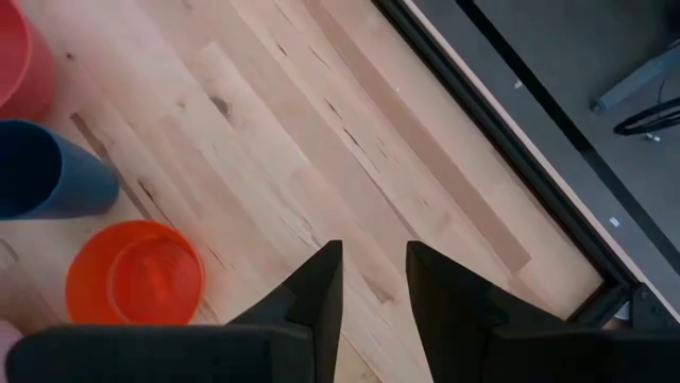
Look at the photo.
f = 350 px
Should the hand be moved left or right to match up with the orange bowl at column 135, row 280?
Relative to the end effector, the orange bowl at column 135, row 280 falls on the left.
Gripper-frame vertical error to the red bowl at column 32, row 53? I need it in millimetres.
The gripper's vertical error to the red bowl at column 32, row 53, expressed in its own frame, is 66 millimetres up.
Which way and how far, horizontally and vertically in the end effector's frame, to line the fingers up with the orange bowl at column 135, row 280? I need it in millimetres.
To line the gripper up with the orange bowl at column 135, row 280 in its own frame, it should move 221 millimetres left and 149 millimetres down.
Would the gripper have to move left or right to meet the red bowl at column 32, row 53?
Relative to the end effector, the red bowl at column 32, row 53 falls on the left.
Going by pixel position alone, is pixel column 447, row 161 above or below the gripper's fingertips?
Pixel column 447, row 161 appears above the gripper's fingertips in the 2D image.
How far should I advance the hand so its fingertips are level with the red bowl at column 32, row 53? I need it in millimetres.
The remaining forward travel before the fingers are even with the red bowl at column 32, row 53 is 234 millimetres.
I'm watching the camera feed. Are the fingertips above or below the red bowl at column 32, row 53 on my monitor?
The fingertips appear below the red bowl at column 32, row 53 in the picture.
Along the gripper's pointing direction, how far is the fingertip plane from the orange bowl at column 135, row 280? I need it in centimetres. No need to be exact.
Only counting the approach direction, the orange bowl at column 135, row 280 is forward of the fingertip plane by 20 centimetres.
